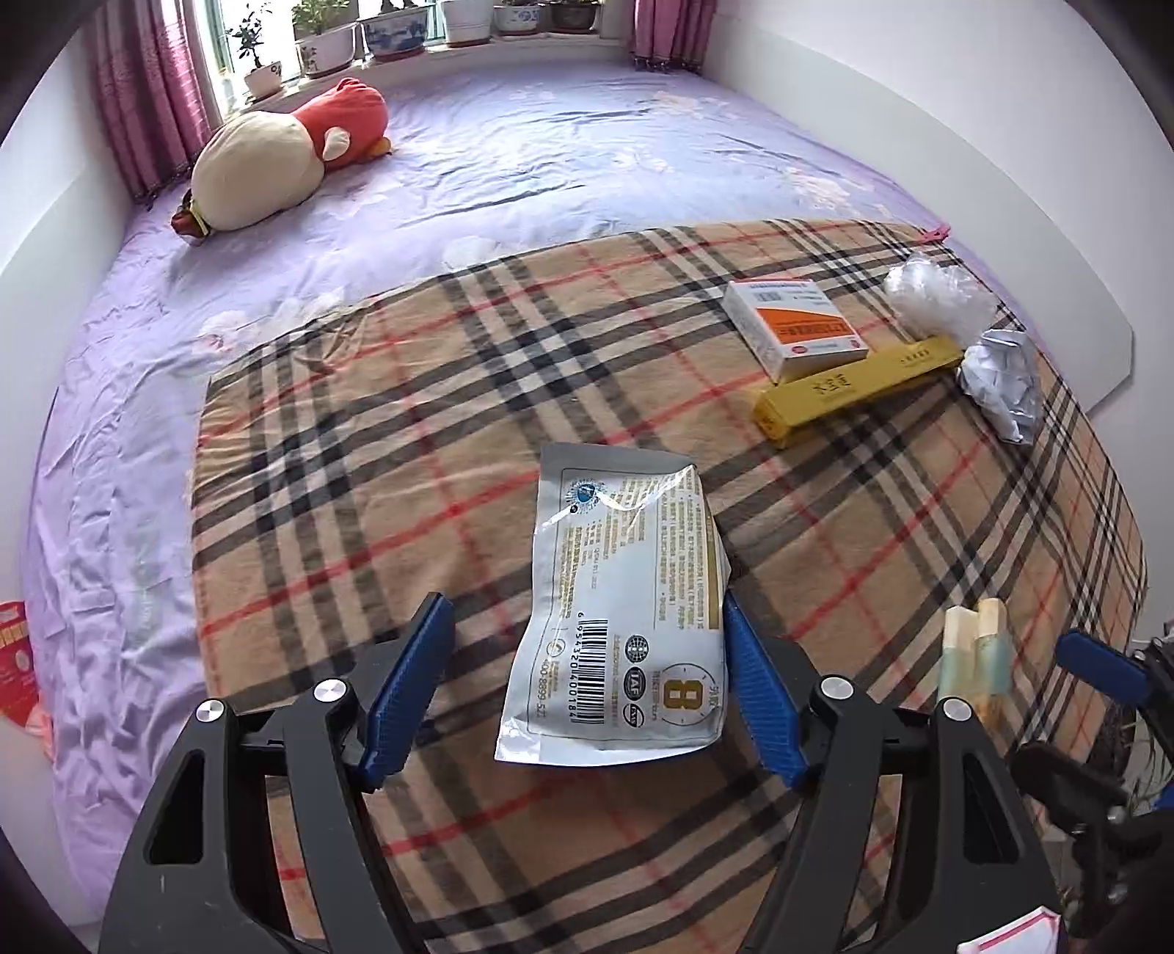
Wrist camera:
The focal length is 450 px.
Width of the white foil pouch at pixel x=617, y=674 greater than 2 centimetres? Answer: yes
